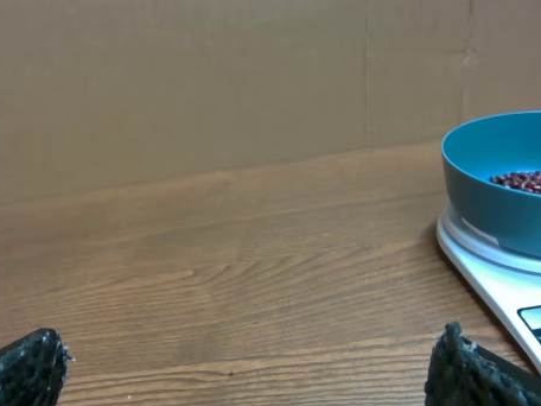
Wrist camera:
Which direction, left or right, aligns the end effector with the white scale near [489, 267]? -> right
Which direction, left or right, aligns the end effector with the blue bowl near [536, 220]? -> right
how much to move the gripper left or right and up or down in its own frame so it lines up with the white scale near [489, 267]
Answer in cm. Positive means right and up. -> [18.9, -10.1]
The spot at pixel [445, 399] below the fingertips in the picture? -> yes
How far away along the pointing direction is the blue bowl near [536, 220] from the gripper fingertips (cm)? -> 15.9
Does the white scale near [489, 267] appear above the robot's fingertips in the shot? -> yes
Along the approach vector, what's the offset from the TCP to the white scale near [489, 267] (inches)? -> 7.4
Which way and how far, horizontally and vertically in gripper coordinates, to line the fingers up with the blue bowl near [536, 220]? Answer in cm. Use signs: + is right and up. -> [19.1, -4.4]
